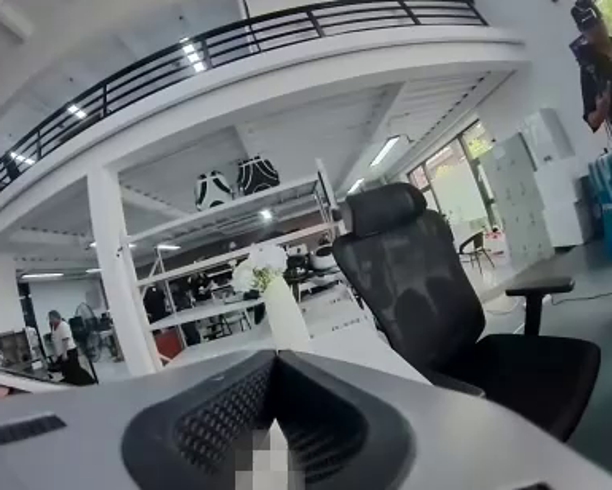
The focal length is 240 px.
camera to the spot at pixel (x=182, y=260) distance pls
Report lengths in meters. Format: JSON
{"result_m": 6.84}

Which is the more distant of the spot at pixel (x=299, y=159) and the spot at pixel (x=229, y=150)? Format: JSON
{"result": "spot at pixel (x=299, y=159)"}

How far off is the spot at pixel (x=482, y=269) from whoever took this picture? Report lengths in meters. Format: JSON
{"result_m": 3.52}

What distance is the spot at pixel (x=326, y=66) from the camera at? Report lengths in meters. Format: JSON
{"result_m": 1.88}

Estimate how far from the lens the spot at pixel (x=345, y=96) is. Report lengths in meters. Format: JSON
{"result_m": 2.60}

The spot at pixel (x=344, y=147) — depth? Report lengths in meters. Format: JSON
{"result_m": 4.02}

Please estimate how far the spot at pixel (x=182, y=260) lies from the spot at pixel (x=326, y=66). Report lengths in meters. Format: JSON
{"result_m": 6.75}

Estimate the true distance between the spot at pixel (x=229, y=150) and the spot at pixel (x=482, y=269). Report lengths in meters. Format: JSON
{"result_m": 4.30}

